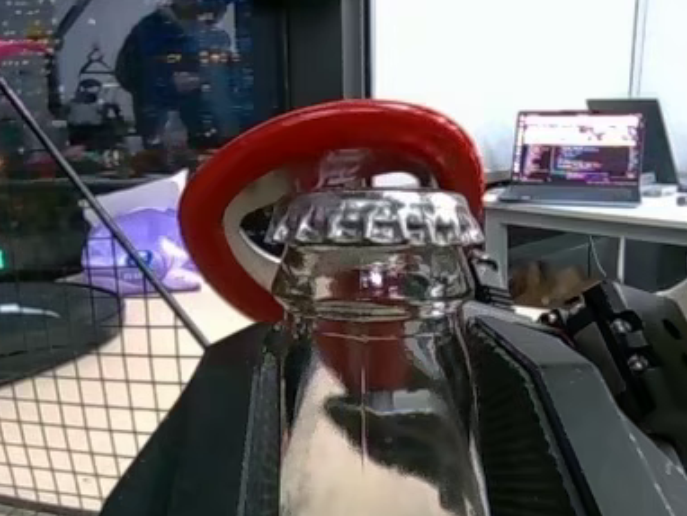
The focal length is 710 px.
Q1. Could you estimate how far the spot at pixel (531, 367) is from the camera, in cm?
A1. Maybe 8.1 centimeters.

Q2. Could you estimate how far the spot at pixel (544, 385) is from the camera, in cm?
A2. Maybe 7.7 centimeters.

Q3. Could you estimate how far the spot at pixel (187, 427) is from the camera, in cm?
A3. Maybe 7.2 centimeters.

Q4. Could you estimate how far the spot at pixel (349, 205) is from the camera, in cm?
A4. Maybe 8.7 centimeters.

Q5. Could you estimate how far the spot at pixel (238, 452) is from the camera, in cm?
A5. Maybe 6.8 centimeters.

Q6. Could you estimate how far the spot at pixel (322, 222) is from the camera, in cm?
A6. Maybe 8.7 centimeters.

